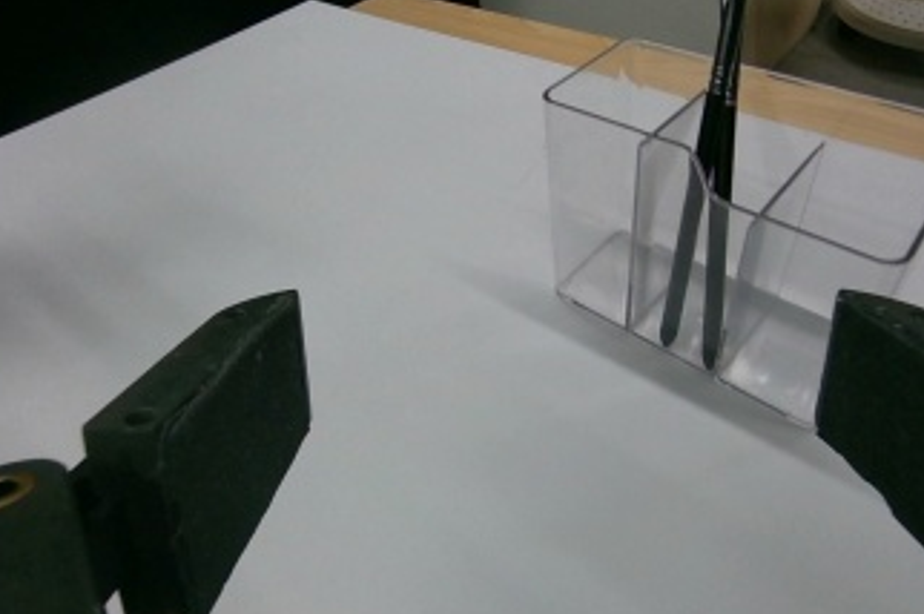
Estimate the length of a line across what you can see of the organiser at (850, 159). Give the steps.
Physical size ≈ 12.6 cm
Edge pixels: (545, 95), (899, 279)
Size in the image = √((899 − 545)² + (279 − 95)²) = 399 px
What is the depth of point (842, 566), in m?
0.195
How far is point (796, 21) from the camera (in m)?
1.659
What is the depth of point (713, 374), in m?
0.249
